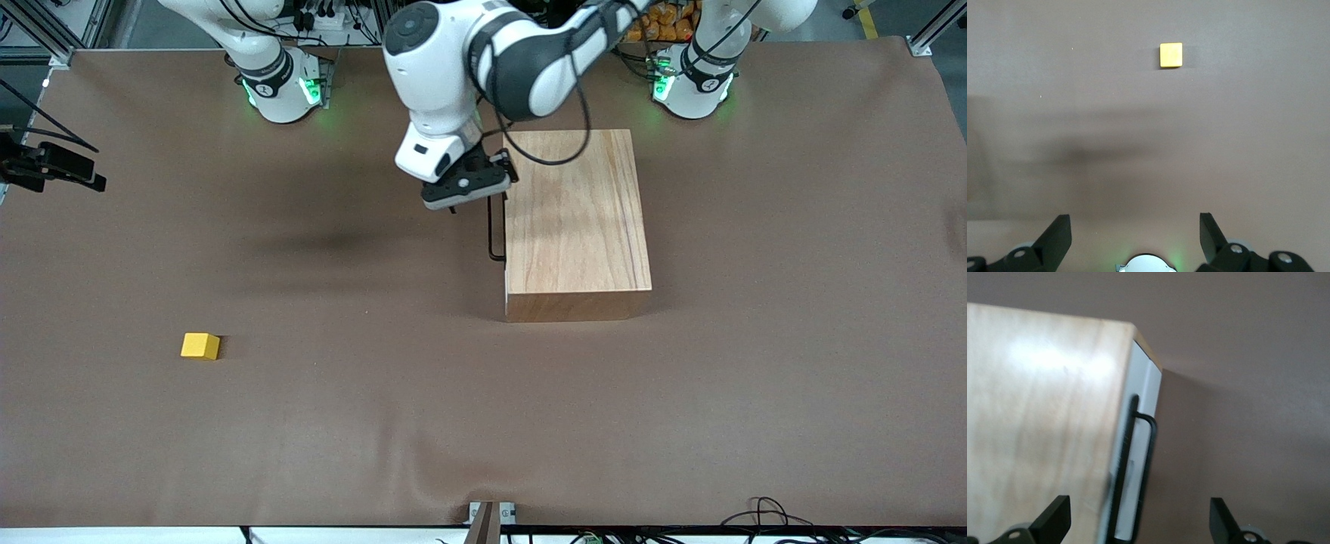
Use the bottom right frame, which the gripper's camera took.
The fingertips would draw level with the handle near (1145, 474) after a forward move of 11.1 cm.
